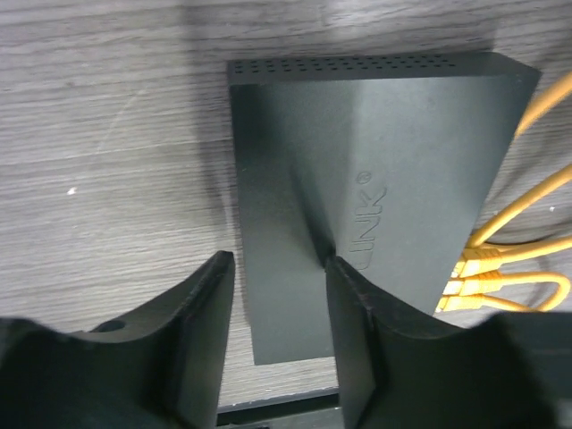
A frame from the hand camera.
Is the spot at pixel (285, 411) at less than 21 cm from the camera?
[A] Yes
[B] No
B
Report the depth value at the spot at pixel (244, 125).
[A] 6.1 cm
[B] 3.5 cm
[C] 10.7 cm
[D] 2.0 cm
C
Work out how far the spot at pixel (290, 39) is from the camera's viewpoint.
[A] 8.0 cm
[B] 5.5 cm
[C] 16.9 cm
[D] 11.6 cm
D
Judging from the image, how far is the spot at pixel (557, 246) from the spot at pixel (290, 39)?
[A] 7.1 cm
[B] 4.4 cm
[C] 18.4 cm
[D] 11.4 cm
C
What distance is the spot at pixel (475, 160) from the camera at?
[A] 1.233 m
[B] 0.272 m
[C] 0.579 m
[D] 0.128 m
D
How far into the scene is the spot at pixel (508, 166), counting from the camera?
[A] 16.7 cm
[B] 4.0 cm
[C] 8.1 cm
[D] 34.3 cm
A
